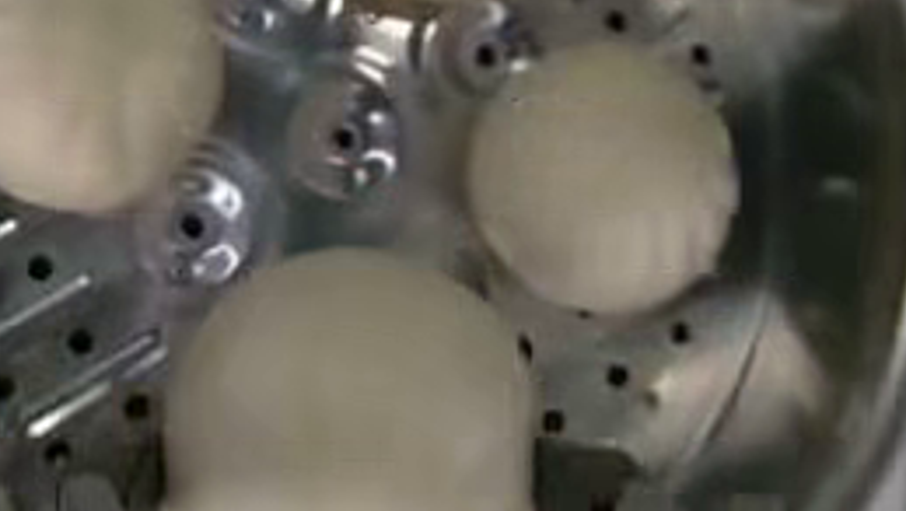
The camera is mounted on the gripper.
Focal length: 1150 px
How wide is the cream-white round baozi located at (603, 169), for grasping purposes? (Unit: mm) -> 69 mm
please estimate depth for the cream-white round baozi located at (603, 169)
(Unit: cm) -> 29.9 cm
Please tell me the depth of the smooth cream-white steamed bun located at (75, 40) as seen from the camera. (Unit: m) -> 0.272 m
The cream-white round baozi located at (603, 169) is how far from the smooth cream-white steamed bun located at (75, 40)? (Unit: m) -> 0.139 m
